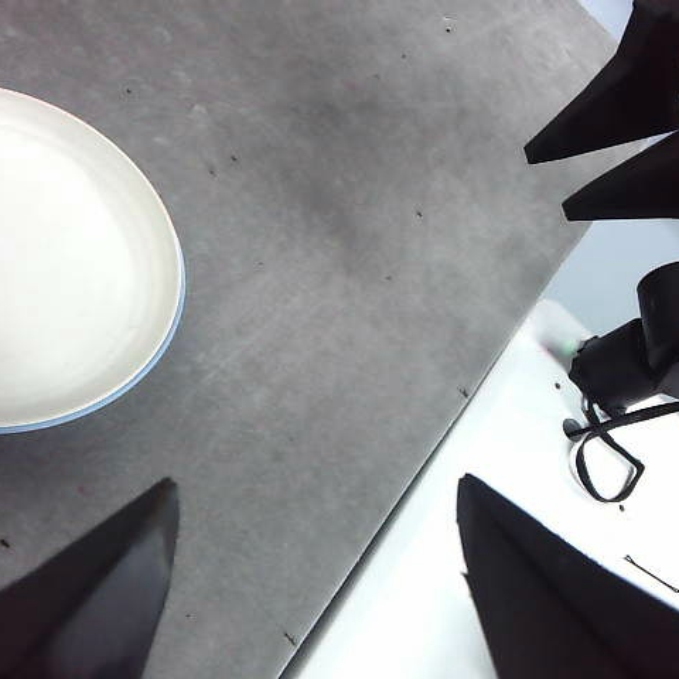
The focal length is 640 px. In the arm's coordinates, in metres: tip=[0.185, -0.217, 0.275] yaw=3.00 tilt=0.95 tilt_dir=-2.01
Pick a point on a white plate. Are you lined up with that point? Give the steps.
White plate: pixel (21, 265)
Spot straight below the gripper: (133, 636)
Error right in the image: about -0.088 m
Error up in the image: about 0.169 m
Image right, in the arm's axes = (cos(yaw), sin(yaw)) = (cos(3.00), sin(3.00)) = (-0.990, 0.141)
Image up, in the arm's axes = (-sin(yaw), cos(yaw)) = (-0.141, -0.990)
Move = error right * image right + error up * image up = -0.088 * (-0.990, 0.141) + 0.169 * (-0.141, -0.990) = (0.063, -0.180) m
New position = tip + move = (0.185, -0.217) + (0.063, -0.180) = (0.248, -0.397) m
Distance to move = sqrt(0.063^2 + (-0.180)^2) = 0.191 m
Lined up (within 0.02 m)? 0.191 >= 0.02, so no
